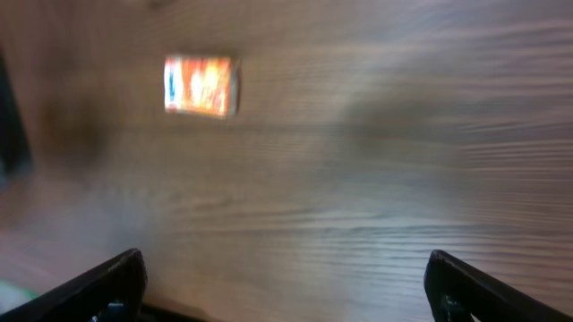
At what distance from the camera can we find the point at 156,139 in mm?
360

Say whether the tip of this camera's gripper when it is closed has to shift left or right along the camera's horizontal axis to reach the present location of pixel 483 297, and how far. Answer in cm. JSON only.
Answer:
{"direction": "right", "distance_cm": 4.8}

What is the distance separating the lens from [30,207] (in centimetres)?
51.3

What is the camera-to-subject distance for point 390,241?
286 mm

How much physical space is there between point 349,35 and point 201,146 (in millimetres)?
198

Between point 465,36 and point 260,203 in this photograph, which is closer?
point 465,36

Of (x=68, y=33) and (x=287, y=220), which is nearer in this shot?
(x=287, y=220)

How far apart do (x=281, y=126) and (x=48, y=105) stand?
364 millimetres

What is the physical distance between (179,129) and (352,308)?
285 mm

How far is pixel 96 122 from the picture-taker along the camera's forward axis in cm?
39.1

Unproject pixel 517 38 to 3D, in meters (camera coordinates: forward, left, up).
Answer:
(0.207, -0.168, 0.088)

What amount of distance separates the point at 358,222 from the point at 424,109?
0.124m

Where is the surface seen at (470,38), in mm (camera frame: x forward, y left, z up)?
(217, -141, 92)

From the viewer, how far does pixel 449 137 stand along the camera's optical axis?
0.241 meters

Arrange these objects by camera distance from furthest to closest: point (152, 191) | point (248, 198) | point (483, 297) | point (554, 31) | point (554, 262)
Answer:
point (152, 191)
point (248, 198)
point (554, 262)
point (554, 31)
point (483, 297)

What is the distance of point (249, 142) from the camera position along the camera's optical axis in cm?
31.3

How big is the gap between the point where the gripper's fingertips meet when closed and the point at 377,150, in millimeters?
196

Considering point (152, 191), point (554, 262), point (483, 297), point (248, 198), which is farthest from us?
point (152, 191)

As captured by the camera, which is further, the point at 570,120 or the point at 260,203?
the point at 260,203

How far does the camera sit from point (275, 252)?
34.2cm

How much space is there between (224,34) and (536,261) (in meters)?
0.348

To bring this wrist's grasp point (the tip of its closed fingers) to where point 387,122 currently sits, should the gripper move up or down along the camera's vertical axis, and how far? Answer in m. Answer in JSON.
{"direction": "up", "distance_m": 0.067}

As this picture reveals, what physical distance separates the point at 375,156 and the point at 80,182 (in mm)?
435

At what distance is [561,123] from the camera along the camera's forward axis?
0.695 feet

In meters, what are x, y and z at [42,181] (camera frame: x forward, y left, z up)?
(0.477, 0.401, -0.035)

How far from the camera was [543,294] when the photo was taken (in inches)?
9.79

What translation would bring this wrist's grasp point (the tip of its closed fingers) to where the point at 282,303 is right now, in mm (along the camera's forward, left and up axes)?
(266, 2, -145)
